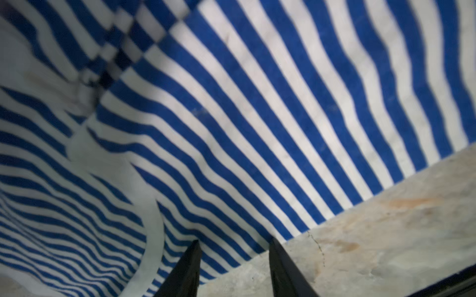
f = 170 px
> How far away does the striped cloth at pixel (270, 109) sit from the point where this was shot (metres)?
Roughly 0.064 meters.
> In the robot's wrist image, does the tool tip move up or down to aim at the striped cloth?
Up.
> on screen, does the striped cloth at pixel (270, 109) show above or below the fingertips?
Above.
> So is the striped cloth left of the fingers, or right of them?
Right.
